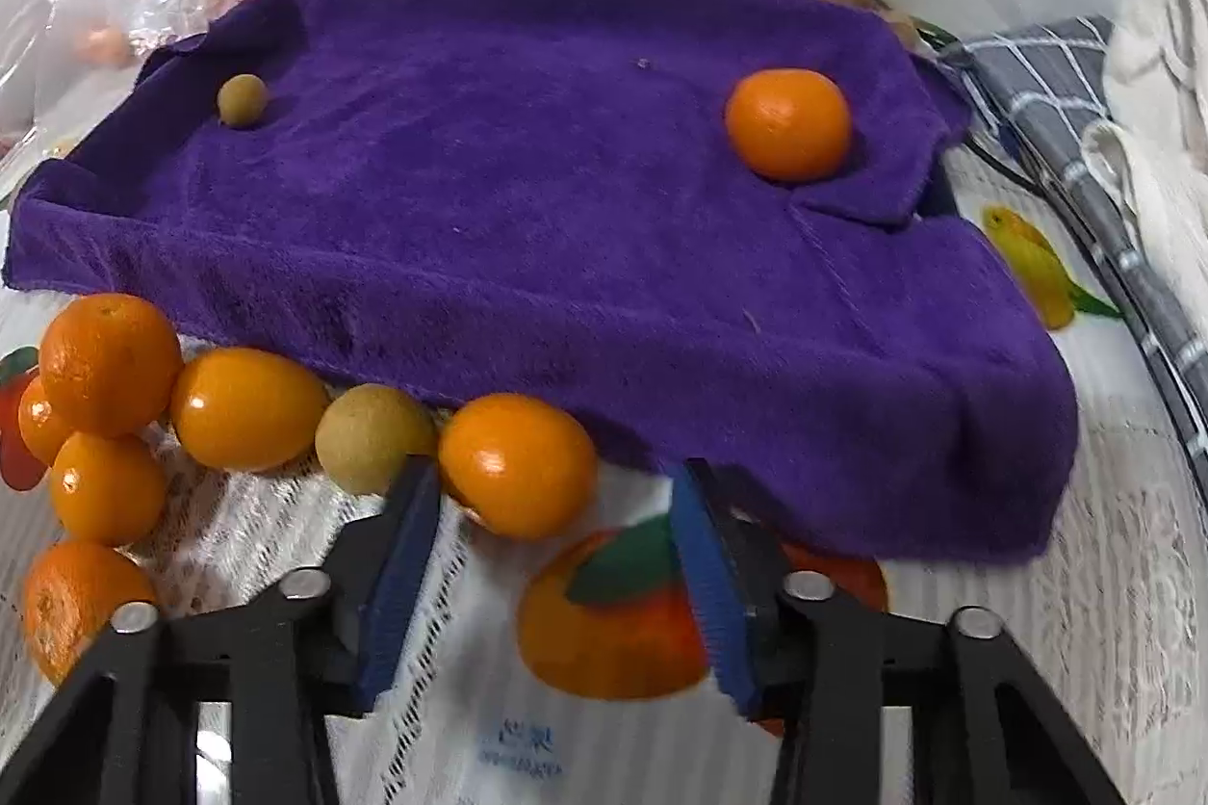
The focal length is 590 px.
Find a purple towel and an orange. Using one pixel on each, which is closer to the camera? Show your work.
Purple towel: at (488, 179), depth ~ 19.8 cm
Orange: at (521, 462), depth ~ 11.1 cm
Comparison: 11.1 < 19.8
Closer to the camera: orange
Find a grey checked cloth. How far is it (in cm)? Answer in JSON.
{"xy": [1034, 84], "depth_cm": 18.6}
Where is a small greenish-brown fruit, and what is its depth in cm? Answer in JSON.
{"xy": [365, 436], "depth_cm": 12.0}
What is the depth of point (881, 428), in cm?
10.5
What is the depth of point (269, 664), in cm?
5.8
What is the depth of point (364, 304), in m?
0.132
